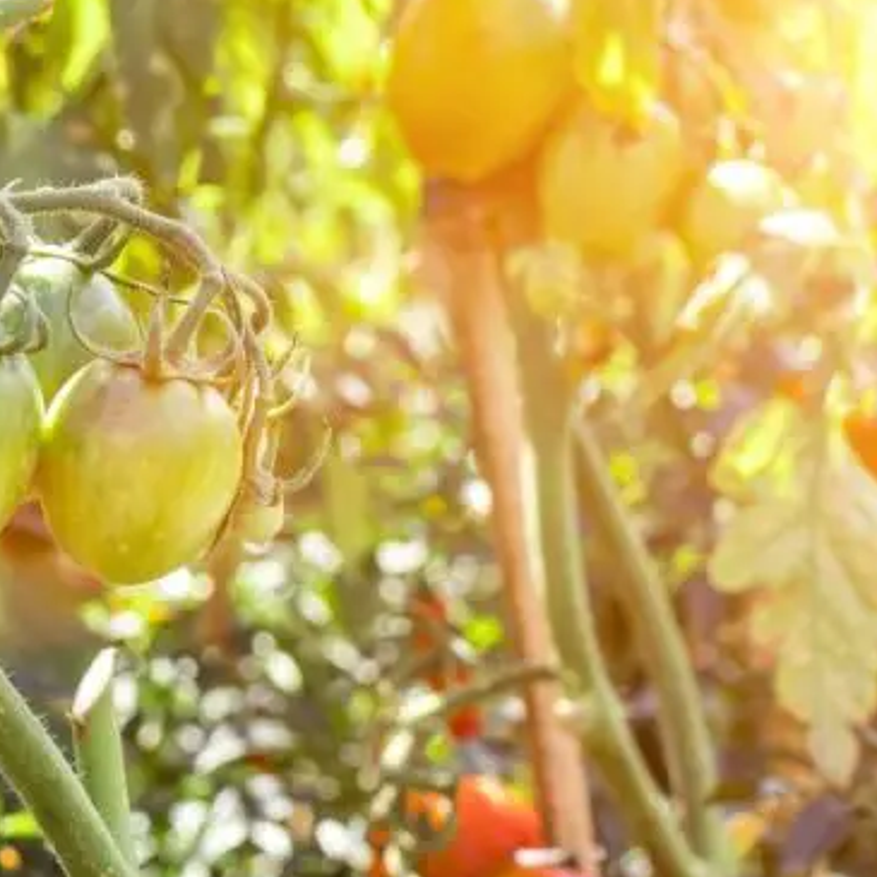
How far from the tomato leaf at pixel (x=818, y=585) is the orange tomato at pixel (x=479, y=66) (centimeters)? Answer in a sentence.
I get 19.3 cm.
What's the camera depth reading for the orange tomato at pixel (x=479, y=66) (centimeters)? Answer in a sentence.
The depth is 99.0 cm.
